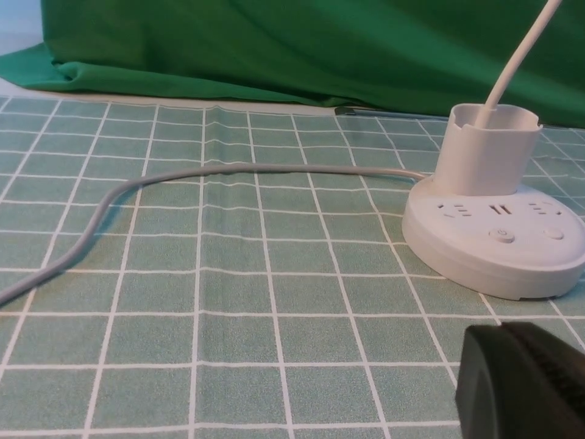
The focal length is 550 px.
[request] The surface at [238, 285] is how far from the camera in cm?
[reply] 33.6
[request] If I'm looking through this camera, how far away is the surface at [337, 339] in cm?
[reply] 30.7
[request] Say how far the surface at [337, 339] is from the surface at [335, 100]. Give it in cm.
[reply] 34.0
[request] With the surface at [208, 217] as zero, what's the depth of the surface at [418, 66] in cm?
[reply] 18.4
